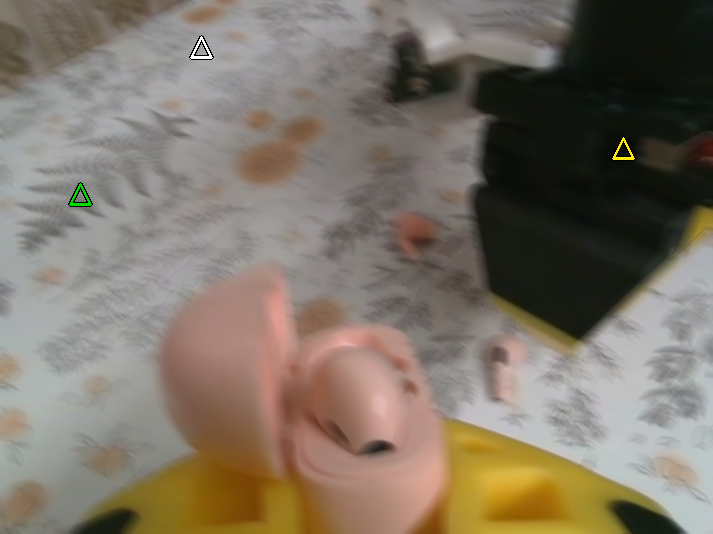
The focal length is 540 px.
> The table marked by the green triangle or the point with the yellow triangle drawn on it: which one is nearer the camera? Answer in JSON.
{"value": "point with the yellow triangle drawn on it"}
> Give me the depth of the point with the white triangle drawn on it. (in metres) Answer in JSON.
{"value_m": 0.499}
